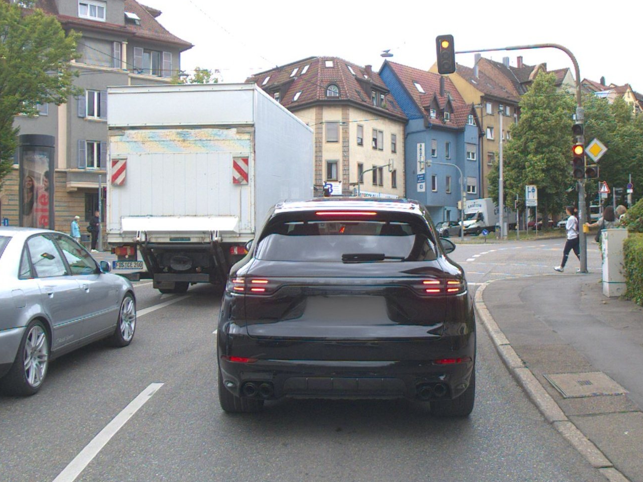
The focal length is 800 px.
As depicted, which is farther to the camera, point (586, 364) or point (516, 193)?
point (516, 193)

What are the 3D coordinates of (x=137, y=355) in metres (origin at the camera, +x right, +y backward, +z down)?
(-2.00, -8.83, 1.19)

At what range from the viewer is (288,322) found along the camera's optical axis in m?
5.60

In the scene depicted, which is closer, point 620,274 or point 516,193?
point 620,274

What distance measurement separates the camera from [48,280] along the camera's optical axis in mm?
7347

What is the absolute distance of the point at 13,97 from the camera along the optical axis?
95.2ft

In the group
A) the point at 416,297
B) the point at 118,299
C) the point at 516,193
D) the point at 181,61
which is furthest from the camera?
the point at 516,193

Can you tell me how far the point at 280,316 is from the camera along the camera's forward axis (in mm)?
5586

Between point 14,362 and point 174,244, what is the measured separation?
24.5 feet

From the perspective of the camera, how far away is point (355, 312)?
5.52 meters

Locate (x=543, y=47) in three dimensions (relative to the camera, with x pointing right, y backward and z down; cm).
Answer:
(573, -2056, -477)

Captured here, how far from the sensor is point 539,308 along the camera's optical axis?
1187 cm

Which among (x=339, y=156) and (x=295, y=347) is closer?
(x=295, y=347)

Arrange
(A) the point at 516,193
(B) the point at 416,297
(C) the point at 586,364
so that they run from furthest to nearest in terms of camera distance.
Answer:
(A) the point at 516,193 → (C) the point at 586,364 → (B) the point at 416,297

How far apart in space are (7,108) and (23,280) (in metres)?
23.1

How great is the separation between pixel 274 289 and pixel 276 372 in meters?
0.54

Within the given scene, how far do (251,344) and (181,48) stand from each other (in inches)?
2158

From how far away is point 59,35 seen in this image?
31.2m

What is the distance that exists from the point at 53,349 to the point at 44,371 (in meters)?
0.28

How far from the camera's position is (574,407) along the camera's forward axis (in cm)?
636

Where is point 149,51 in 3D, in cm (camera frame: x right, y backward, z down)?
(-1224, -5719, -1287)

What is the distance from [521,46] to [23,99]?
18.0 m

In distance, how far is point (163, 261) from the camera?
13.6 m
